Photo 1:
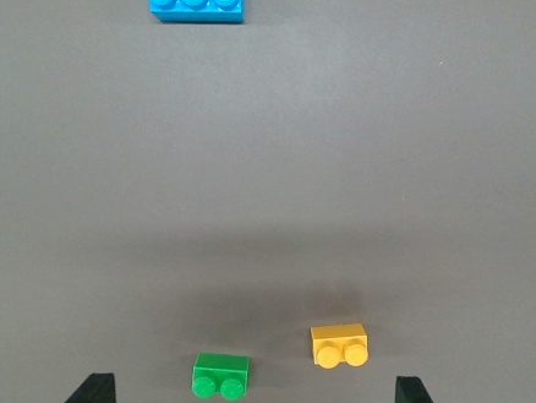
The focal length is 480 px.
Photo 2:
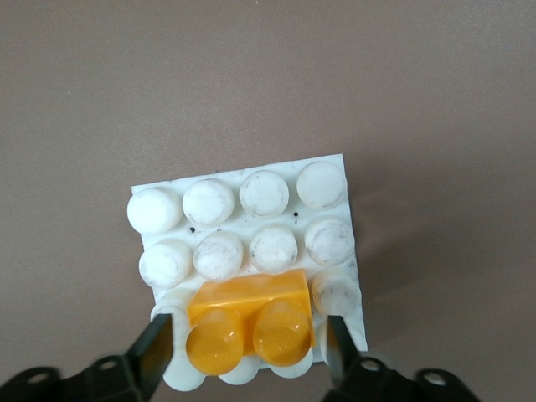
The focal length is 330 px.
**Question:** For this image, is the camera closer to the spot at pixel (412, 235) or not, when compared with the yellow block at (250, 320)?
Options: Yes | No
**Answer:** No

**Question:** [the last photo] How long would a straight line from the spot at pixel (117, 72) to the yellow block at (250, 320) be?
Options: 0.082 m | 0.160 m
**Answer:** 0.160 m

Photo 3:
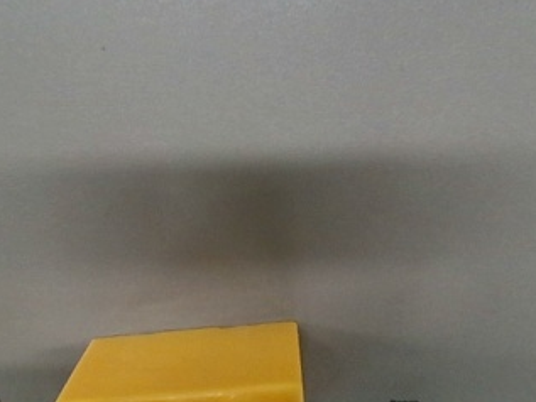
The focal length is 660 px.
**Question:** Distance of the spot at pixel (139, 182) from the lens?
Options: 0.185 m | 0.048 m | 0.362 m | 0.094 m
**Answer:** 0.185 m

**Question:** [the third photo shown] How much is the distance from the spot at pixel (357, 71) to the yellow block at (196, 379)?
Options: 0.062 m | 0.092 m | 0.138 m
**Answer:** 0.092 m

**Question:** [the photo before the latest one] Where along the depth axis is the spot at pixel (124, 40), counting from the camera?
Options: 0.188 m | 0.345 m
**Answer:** 0.188 m

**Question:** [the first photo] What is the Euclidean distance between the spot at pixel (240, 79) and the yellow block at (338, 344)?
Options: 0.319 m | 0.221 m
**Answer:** 0.319 m

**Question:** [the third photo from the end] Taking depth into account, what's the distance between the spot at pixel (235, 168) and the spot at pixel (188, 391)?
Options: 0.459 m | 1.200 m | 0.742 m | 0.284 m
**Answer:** 0.284 m

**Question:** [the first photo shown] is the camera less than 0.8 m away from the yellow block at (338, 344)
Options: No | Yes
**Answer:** Yes

